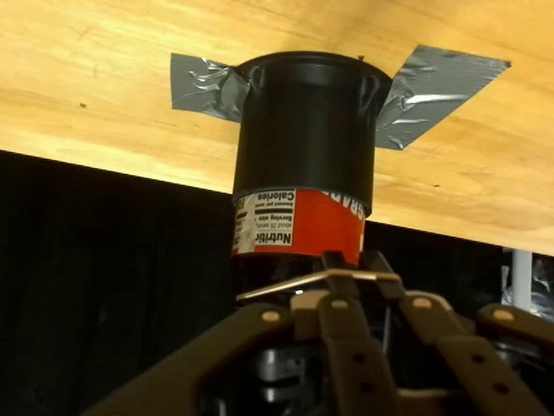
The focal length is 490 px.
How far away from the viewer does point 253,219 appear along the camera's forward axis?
0.810 feet

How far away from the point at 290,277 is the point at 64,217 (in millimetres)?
444

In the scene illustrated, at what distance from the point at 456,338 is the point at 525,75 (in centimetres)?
19.8

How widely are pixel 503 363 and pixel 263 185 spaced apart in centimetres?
16.6

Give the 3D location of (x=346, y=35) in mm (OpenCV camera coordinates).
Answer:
(33, -81, 231)

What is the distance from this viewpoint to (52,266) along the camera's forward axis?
578 millimetres

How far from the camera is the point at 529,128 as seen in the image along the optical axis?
311 millimetres

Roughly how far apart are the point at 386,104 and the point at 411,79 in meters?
0.028

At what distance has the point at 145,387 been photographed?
93 mm

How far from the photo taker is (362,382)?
0.089m

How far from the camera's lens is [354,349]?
10.0 centimetres

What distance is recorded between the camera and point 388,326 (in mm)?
140

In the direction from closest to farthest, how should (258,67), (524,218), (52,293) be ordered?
1. (258,67)
2. (524,218)
3. (52,293)

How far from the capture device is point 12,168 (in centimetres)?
57.0

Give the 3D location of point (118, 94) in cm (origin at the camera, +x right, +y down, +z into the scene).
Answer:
(-10.2, -7.3, 31.2)

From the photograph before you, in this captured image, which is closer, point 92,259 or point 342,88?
point 342,88

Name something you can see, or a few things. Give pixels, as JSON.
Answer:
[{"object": "pale rubber band", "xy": [283, 285]}]
